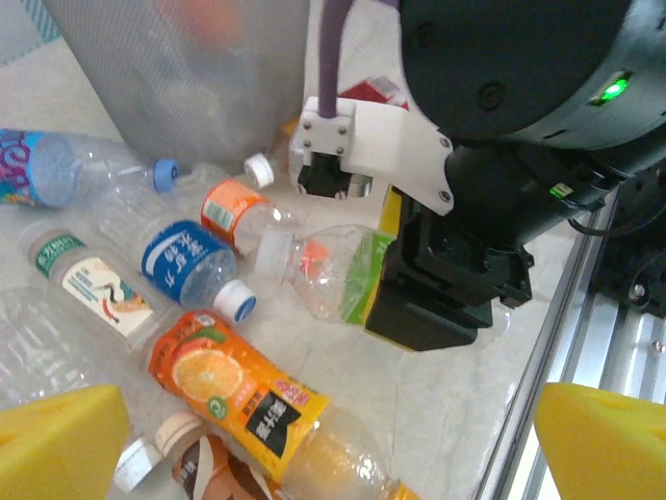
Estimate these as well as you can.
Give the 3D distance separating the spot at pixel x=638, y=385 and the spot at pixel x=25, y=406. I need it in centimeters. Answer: Somewhere around 42.0 cm.
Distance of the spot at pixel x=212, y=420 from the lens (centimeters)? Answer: It's 27.2 cm away.
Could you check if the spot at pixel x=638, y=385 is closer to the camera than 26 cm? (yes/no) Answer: No.
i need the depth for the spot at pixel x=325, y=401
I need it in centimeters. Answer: 27.1 cm or so.
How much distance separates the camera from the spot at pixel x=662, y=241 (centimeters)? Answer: It's about 38.8 cm away.
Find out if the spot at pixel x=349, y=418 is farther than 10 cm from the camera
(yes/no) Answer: Yes.
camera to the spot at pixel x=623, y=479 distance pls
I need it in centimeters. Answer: Approximately 6.8 cm.
